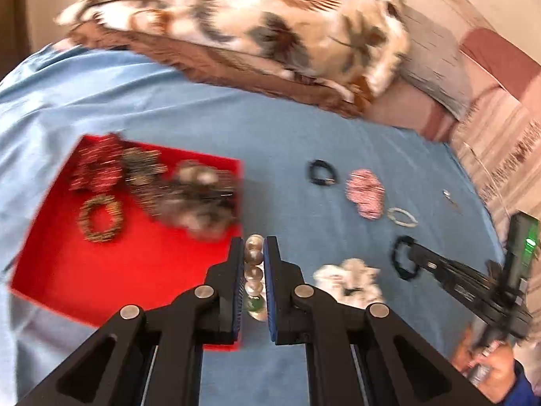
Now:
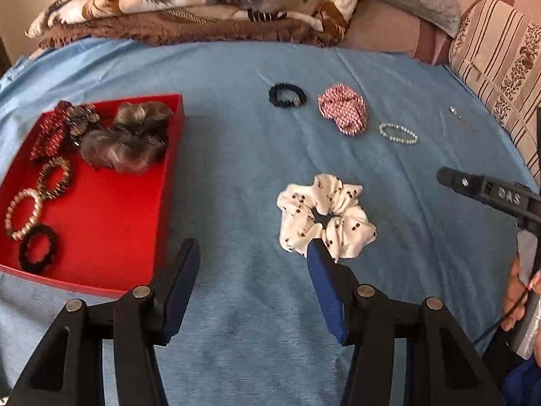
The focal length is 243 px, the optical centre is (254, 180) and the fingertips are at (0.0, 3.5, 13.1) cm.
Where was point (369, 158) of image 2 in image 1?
[380, 240]
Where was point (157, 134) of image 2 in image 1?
[229, 207]
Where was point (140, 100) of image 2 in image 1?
[205, 160]
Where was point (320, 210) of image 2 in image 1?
[348, 286]
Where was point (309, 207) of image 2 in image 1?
[341, 284]
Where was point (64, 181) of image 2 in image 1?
[117, 227]
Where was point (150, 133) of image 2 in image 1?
[224, 205]
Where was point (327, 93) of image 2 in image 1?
[355, 177]
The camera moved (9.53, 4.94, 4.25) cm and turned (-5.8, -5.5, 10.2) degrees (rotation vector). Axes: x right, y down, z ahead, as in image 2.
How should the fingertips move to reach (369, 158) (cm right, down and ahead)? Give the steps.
Match in image 1: (380, 240)
Lens distortion: too large to triangulate
Depth ≈ 28.4 cm
Right of the camera ≈ 14.8 cm
Down from the camera ≈ -2.9 cm
Offset = (right, down, depth) − fingertips = (14.8, -2.9, 28.4) − (0.0, 3.5, 13.1) = (14.8, -6.4, 15.3) cm
Between the fingers? no
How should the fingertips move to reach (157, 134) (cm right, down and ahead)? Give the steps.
Match in image 1: (229, 207)
Lens distortion: too large to triangulate
Depth ≈ 22.2 cm
Right of the camera ≈ -9.5 cm
Down from the camera ≈ -4.5 cm
Offset = (right, down, depth) − fingertips = (-9.5, -4.5, 22.2) − (0.0, 3.5, 13.1) = (-9.5, -8.0, 9.1) cm
Between the fingers? no
